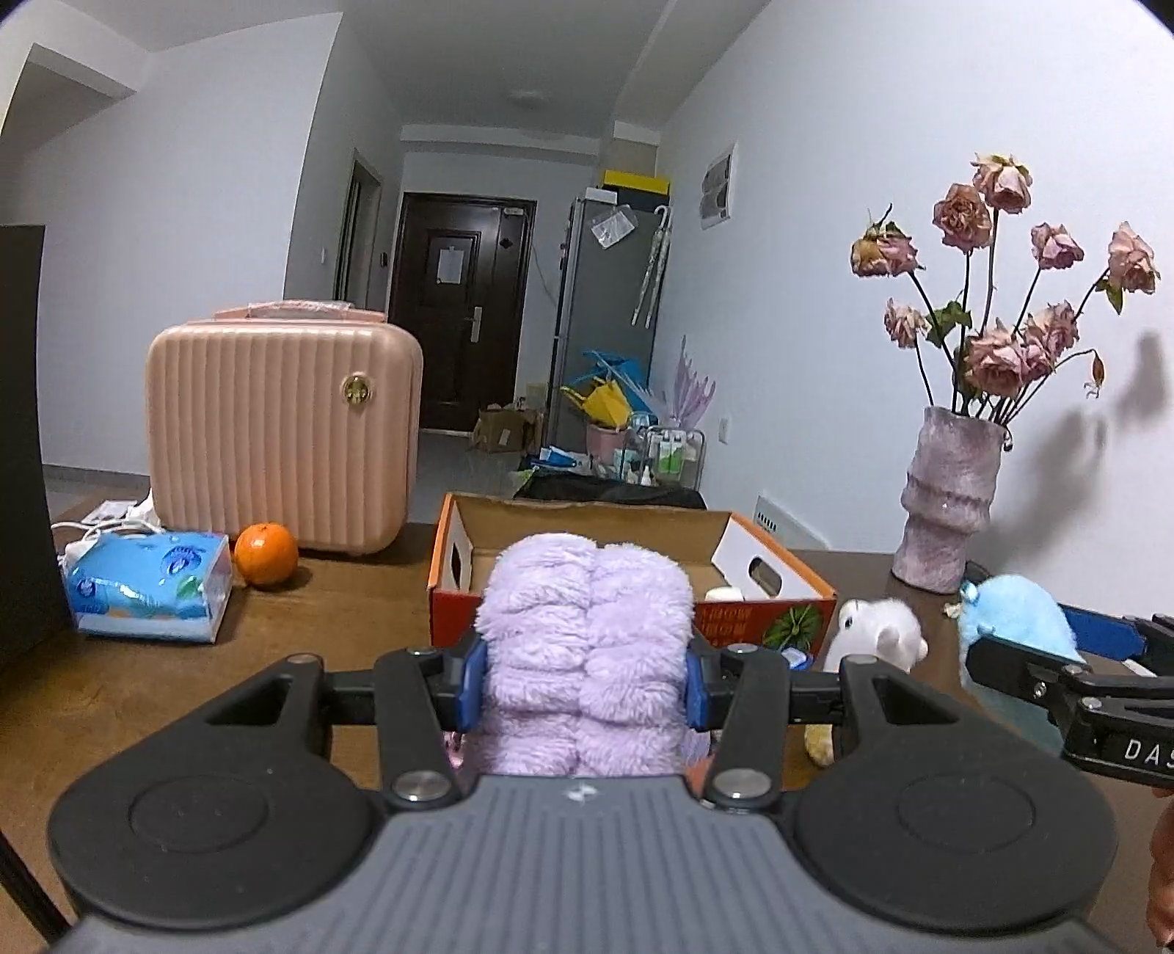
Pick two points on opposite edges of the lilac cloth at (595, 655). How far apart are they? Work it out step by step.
Real size ≈ 4.4 cm
Edge pixels: (488, 653), (685, 657)
Size in pixels = √((685 - 488)² + (657 - 653)²) = 197 px
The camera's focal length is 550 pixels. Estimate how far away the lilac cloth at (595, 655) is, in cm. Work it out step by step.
Distance = focal length × real size / size in pixels = 550 × 4.4 / 197 = 12.3 cm
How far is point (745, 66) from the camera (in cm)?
176.6
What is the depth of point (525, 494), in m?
1.324
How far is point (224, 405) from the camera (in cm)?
45.2
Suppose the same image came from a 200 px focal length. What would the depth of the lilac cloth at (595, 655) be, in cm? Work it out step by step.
Distance = focal length × real size / size in pixels = 200 × 4.4 / 197 = 4.5 cm
